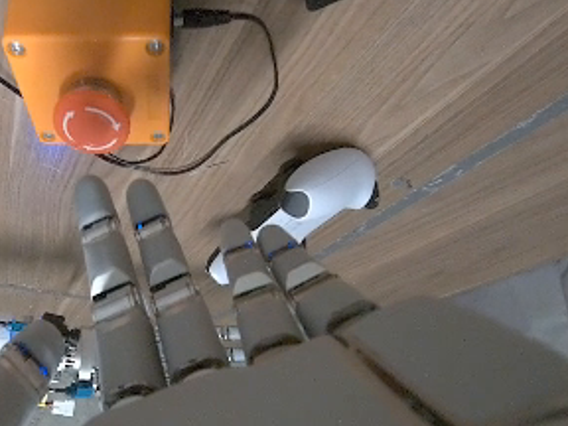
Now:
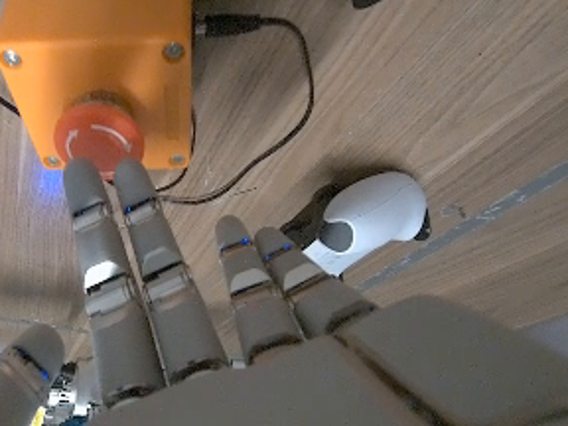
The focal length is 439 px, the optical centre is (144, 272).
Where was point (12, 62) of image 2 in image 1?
[18, 51]
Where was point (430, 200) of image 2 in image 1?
[381, 173]
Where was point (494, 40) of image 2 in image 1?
[428, 36]
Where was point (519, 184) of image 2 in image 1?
[456, 159]
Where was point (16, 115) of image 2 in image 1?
[17, 95]
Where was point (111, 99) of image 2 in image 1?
[102, 85]
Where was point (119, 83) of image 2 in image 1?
[110, 72]
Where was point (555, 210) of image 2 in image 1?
[488, 182]
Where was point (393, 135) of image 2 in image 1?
[347, 115]
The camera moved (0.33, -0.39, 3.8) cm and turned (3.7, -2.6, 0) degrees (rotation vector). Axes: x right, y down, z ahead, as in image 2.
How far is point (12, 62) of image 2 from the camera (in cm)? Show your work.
In image 1: (18, 51)
Lens distortion: small, but non-square pixels can throw off triangulation
Depth: about 18.0 cm
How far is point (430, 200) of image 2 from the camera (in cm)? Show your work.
In image 1: (381, 173)
Lens distortion: small, but non-square pixels can throw off triangulation
Depth: about 34.0 cm
